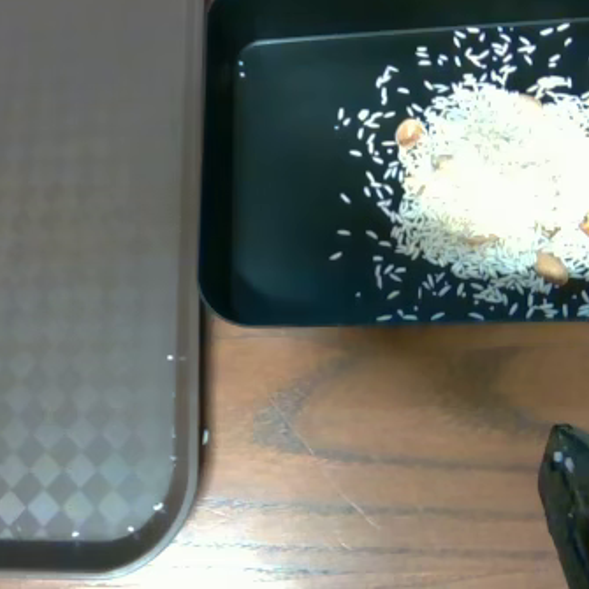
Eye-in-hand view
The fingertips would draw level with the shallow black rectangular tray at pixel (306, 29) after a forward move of 0.281 m.
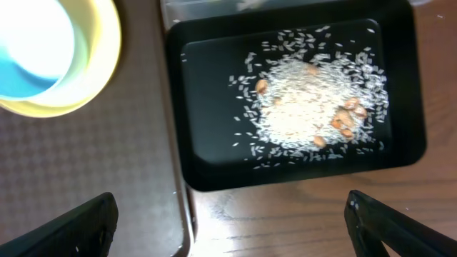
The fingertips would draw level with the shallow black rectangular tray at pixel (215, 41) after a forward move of 0.231 m.
